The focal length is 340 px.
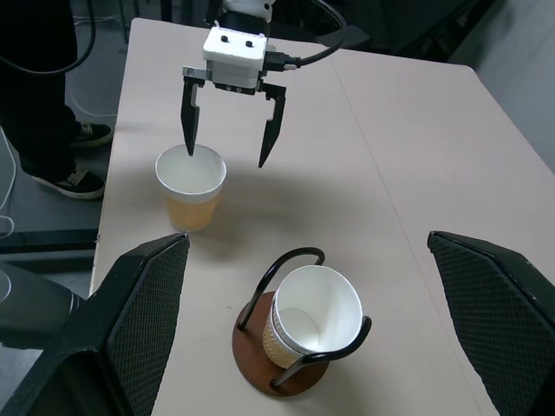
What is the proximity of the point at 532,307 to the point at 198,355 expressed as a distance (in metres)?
0.322

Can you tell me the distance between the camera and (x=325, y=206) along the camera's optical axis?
1.556ft

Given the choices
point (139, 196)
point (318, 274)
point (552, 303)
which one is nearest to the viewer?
point (552, 303)

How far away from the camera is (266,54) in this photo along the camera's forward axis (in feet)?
0.923

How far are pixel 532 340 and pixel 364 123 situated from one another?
0.581 meters

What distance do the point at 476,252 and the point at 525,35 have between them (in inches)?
57.85

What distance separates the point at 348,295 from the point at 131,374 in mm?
241

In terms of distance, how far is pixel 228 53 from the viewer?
0.256 m

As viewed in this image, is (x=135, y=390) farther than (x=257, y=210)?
No

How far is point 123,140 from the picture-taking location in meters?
0.470

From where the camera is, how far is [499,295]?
72 millimetres

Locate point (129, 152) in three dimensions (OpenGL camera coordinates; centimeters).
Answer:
(-19.2, 7.2, -46.0)

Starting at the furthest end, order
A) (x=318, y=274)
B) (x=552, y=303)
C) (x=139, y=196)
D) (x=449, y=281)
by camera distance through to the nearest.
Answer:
(x=139, y=196) → (x=318, y=274) → (x=449, y=281) → (x=552, y=303)

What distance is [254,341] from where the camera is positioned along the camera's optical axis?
34.3 cm

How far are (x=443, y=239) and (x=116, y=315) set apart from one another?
3.30 inches

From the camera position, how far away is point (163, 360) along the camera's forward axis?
80 millimetres

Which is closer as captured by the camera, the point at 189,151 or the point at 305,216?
the point at 189,151

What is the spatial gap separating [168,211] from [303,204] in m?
0.179

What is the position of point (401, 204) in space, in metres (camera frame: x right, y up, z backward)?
(0.191, 0.002, -0.507)

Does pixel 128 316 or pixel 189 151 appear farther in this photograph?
pixel 189 151

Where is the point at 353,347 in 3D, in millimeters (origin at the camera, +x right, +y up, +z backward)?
(56, -98, -235)

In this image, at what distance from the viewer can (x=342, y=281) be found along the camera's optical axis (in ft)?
0.936

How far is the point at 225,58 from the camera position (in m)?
0.255
